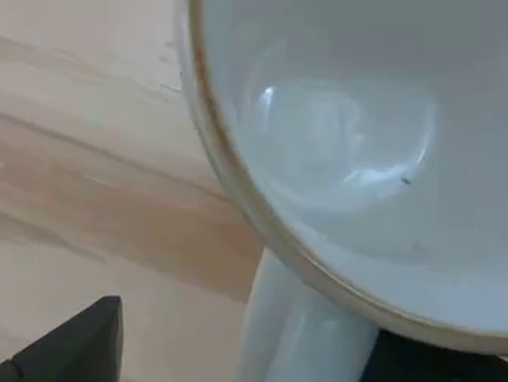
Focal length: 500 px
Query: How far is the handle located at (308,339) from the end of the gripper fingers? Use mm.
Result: Distance is 31 millimeters.
